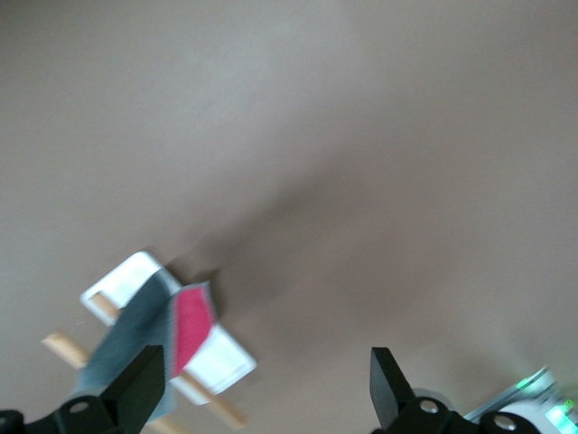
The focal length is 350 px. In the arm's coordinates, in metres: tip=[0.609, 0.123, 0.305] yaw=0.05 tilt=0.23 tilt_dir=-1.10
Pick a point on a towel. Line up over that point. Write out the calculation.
Towel: at (186, 320)
Going straight down, the gripper lands at: (260, 197)
Error right in the picture ≈ -0.093 m
Error up in the picture ≈ -0.120 m
Picture right, in the arm's axes = (cos(yaw), sin(yaw)) = (cos(0.05), sin(0.05)) = (0.999, 0.050)
Picture up, in the arm's axes = (-sin(yaw), cos(yaw)) = (-0.050, 0.999)
Move = error right × picture right + error up × picture up = -0.093 × (0.999, 0.050) + (-0.120) × (-0.050, 0.999) = (-0.087, -0.125) m
New position = tip + move = (0.609, 0.123) + (-0.087, -0.125) = (0.522, -0.002) m
Length of the move = √((-0.087)² + (-0.125)²) = 0.152 m
Lined up before moving (within 0.02 m)? 0.152 ≥ 0.02, so no
